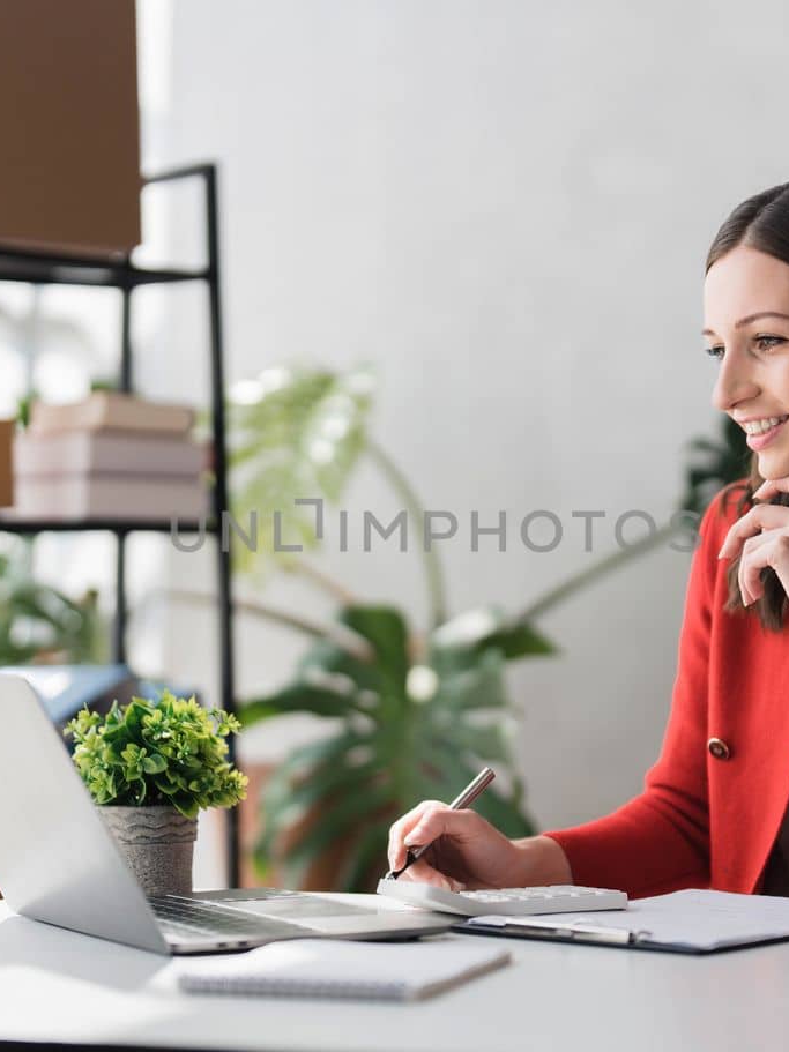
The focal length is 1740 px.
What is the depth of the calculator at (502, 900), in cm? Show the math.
Edges: (377, 893), (629, 903)
True size across the line of sight ≈ 18.8 cm
Apparent size = sqrt((629 - 377)^2 + (903 - 893)^2) = 252 px
Distance = focal length * true size / apparent size = 1740 * 18.8 / 252 = 129.8 cm
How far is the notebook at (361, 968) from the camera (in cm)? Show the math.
Edges: (177, 972), (496, 970)
True size across the line of sight ≈ 18.7 cm
Apparent size = sqrt((496 - 177)^2 + (972 - 970)^2) = 319 px
Distance = focal length * true size / apparent size = 1740 * 18.7 / 319 = 102.0 cm
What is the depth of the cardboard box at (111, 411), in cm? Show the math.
Edges: (29, 412), (197, 414)
True size across the line of sight ≈ 25.8 cm
Apparent size = sqrt((197 - 29)^2 + (414 - 412)^2) = 168 px
Distance = focal length * true size / apparent size = 1740 * 25.8 / 168 = 267.2 cm
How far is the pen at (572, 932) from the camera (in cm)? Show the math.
Edges: (504, 925), (641, 937)
True size across the line of sight ≈ 9.4 cm
Apparent size = sqrt((641 - 504)^2 + (937 - 925)^2) = 138 px
Distance = focal length * true size / apparent size = 1740 * 9.4 / 138 = 118.5 cm
